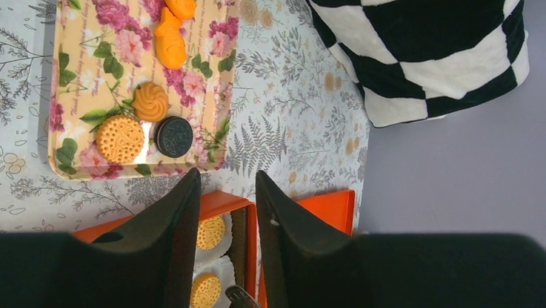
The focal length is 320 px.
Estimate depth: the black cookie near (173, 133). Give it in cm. 35.4
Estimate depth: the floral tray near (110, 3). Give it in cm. 30.2
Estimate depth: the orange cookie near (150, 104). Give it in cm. 32.7
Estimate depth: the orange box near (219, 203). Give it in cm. 38.3
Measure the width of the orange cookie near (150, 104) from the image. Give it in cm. 3.6
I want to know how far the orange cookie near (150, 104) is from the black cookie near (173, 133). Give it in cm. 4.4
